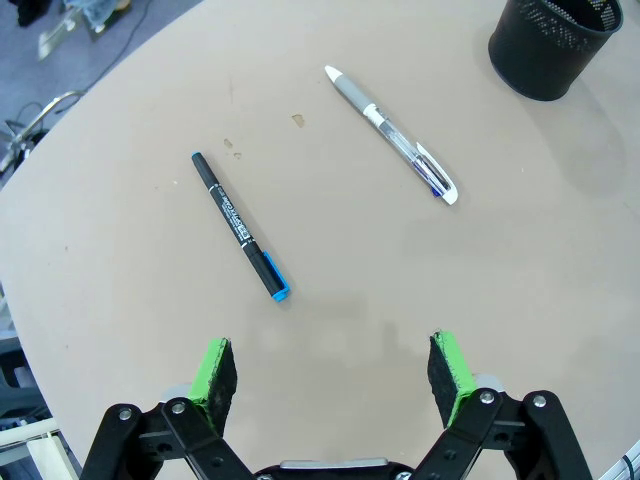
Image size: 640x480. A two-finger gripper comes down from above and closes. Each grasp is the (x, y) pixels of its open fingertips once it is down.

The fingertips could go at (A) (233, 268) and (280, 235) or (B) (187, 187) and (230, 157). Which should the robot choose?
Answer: A

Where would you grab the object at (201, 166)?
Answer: [[235, 255], [262, 228]]

